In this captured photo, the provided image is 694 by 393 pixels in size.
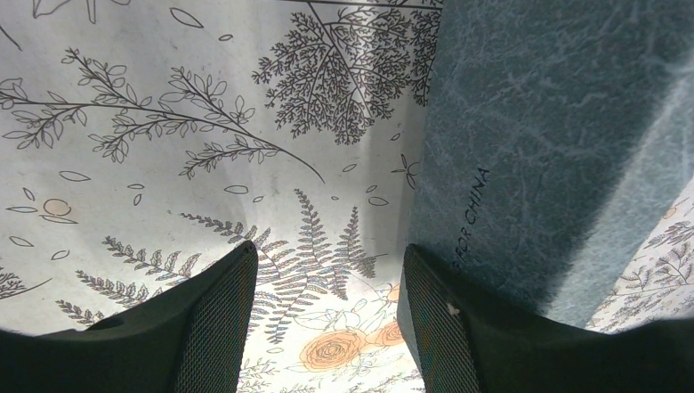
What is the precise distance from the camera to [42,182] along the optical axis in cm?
11.8

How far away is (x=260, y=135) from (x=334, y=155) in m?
0.030

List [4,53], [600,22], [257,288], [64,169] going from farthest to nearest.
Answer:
1. [257,288]
2. [64,169]
3. [4,53]
4. [600,22]

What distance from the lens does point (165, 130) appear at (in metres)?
0.120

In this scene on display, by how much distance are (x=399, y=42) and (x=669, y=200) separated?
8.7cm

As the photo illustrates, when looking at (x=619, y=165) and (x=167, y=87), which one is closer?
(x=619, y=165)

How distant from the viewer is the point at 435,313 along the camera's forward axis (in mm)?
106

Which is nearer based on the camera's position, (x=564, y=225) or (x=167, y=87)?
(x=564, y=225)

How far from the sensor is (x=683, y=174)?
6.8cm

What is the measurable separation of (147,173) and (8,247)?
5.5 centimetres

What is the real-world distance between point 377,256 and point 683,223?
22.6cm

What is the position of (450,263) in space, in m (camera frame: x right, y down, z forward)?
(0.034, 0.022, 0.125)

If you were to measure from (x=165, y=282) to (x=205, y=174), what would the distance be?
5.6 centimetres

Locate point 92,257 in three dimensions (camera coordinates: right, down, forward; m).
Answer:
(-0.095, 0.023, 0.139)

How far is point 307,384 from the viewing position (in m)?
0.237

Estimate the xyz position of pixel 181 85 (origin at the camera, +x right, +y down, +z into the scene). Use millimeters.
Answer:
(-50, -34, 114)

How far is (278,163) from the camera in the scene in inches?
5.51

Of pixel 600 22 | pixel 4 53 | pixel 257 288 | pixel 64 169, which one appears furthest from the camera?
pixel 257 288

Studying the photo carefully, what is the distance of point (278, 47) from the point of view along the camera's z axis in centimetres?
11.7

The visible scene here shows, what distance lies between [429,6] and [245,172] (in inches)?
3.28

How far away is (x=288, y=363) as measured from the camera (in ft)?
0.712

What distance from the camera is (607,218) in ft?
0.230

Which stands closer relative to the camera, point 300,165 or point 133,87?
point 133,87
